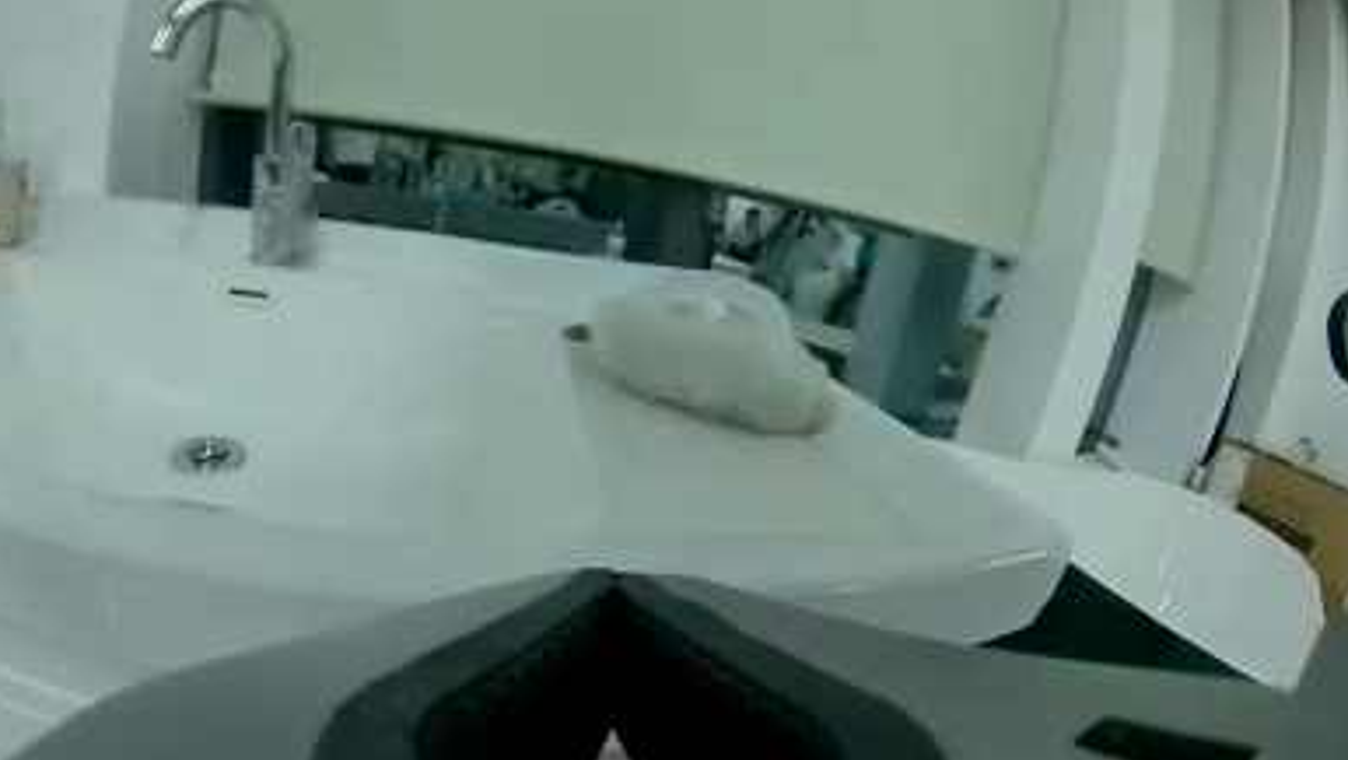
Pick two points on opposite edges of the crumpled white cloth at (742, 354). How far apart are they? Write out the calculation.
Real size ≈ 18.1 cm
Opposite edges: (592, 307), (836, 384)
Apparent size = √((836 − 592)² + (384 − 307)²) = 256 px
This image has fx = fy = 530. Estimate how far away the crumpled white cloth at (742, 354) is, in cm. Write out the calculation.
Distance from the camera = focal length × real size ÷ apparent size = 530 × 18.1 ÷ 256 = 37.5 cm
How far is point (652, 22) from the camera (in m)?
0.730
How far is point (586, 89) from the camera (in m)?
0.742
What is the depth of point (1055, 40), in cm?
85.7
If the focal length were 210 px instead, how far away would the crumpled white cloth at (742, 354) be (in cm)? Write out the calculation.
Distance from the camera = focal length × real size ÷ apparent size = 210 × 18.1 ÷ 256 = 14.8 cm
